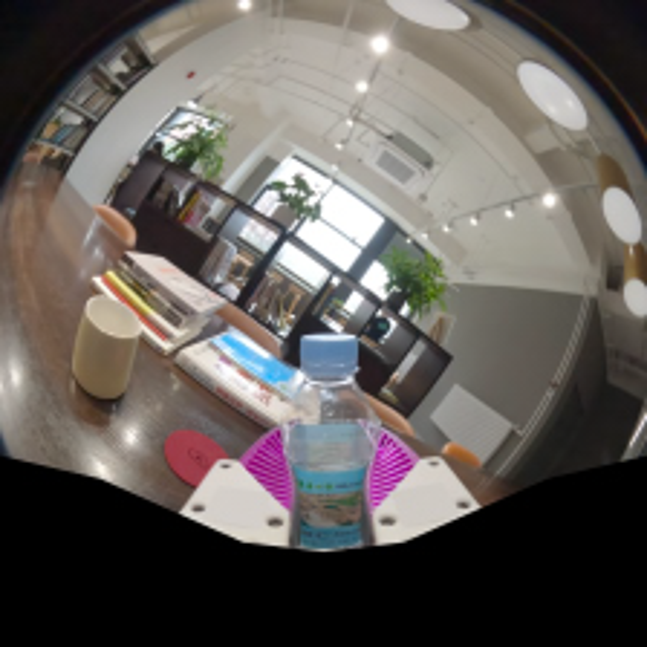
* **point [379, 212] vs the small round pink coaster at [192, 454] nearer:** small round pink coaster at [192, 454]
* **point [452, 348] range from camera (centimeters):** 438
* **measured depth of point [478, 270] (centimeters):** 489
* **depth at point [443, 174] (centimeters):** 372
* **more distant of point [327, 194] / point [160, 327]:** point [327, 194]
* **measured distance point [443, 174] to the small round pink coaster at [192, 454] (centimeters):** 512
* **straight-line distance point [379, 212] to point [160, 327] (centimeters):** 643
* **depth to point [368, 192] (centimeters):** 539
